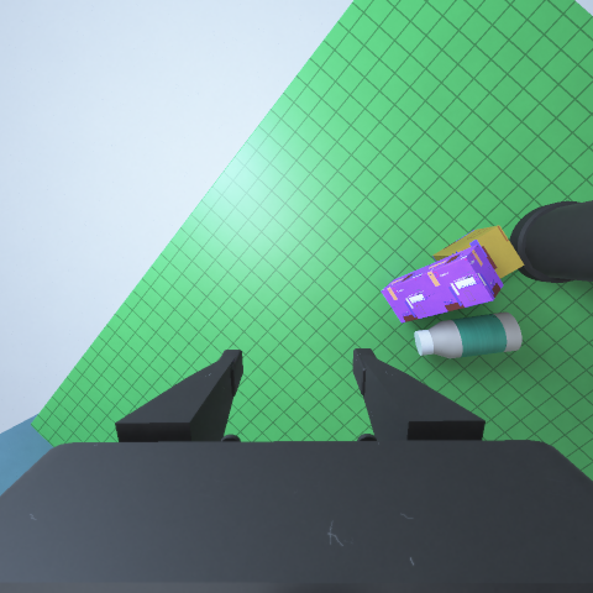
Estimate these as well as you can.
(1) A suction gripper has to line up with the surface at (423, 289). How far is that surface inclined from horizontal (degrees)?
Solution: 46
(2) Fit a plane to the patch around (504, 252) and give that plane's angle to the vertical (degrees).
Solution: 90
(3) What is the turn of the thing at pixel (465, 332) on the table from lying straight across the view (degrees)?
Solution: 11
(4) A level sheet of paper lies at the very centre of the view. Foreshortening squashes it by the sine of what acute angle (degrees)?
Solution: 79
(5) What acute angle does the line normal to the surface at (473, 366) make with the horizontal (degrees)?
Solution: 90
